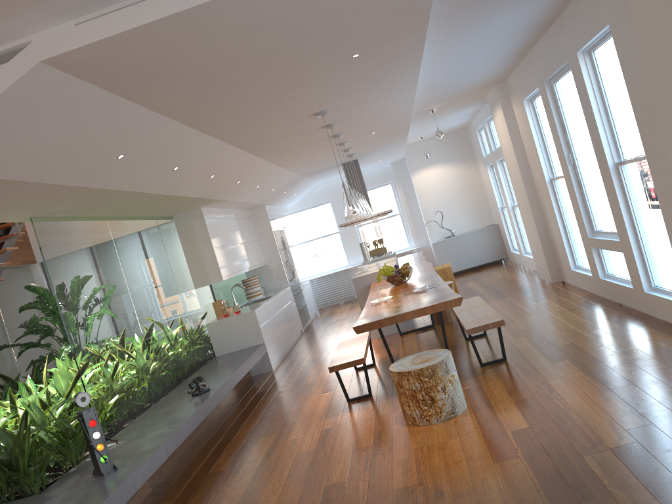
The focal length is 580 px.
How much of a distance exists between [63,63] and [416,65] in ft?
8.99

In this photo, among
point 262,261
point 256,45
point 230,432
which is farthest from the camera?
point 262,261

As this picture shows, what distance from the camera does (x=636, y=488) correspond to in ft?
8.38

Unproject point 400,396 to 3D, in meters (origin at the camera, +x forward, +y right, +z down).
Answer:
(4.13, 0.46, 1.02)

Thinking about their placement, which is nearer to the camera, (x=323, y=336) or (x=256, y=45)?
(x=256, y=45)

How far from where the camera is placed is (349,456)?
3887 mm

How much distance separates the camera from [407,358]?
436 centimetres

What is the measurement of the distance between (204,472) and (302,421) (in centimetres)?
92

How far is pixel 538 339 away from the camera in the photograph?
5285mm

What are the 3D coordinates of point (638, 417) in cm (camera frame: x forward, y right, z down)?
(321, 167, 91)

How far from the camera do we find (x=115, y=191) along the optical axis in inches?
181

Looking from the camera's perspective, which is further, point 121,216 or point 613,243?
point 121,216

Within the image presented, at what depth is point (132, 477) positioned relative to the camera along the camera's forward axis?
3.66 metres

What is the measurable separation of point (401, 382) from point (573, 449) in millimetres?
1281

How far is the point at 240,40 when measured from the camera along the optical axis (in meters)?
2.94

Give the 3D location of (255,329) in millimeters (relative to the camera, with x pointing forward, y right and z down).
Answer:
(7454, -1030, 996)

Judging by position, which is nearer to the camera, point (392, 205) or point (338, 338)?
point (338, 338)

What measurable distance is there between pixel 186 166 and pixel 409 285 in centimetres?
256

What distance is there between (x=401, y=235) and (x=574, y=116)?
6.84 meters

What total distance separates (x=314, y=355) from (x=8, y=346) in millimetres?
3713

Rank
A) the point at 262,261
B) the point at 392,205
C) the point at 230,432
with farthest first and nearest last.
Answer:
the point at 392,205 → the point at 262,261 → the point at 230,432

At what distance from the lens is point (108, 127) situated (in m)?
3.48

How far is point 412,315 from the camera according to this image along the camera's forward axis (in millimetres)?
4543
